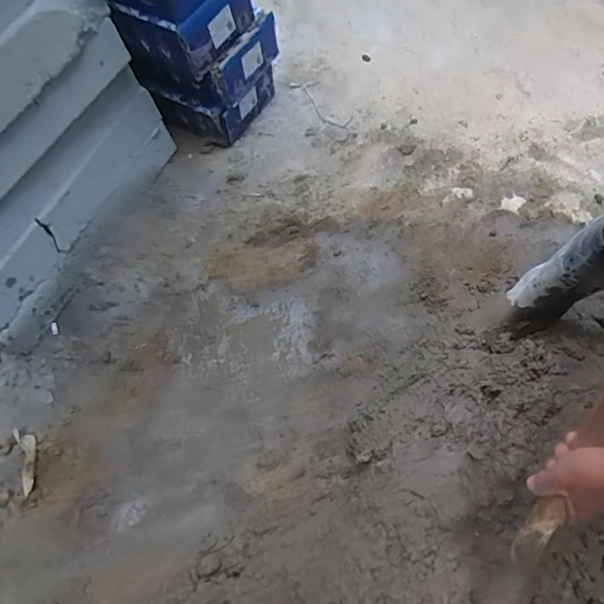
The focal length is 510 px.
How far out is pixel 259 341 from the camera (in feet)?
3.545

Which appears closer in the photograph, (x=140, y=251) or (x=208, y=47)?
(x=208, y=47)

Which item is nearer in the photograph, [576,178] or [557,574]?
[557,574]

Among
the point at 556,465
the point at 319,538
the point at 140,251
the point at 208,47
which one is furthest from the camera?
the point at 140,251

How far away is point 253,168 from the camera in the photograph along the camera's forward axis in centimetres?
127.1

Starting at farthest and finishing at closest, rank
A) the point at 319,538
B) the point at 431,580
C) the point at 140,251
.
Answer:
1. the point at 140,251
2. the point at 319,538
3. the point at 431,580

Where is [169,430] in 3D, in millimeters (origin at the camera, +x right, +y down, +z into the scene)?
(-238, 239, 1024)

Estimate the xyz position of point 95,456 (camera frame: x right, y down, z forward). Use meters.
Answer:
(-0.369, 0.281, 1.028)

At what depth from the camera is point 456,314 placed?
1.026 metres

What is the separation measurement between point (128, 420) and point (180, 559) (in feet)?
0.894

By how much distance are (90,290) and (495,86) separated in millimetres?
1136

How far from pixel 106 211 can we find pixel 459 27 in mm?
1114

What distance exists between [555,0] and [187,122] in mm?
1163

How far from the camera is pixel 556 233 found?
3.549 feet

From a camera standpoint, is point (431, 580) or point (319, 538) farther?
point (319, 538)

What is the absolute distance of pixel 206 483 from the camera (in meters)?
0.983

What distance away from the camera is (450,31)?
55.97 inches

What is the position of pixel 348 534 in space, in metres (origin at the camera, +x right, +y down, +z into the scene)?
(0.076, 0.341, 0.768)

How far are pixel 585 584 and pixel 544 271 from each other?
1.533 feet

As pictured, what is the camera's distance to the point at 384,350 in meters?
1.026

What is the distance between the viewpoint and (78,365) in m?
1.128

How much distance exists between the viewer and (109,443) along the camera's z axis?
1031 mm

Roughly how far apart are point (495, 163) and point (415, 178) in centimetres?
20.5
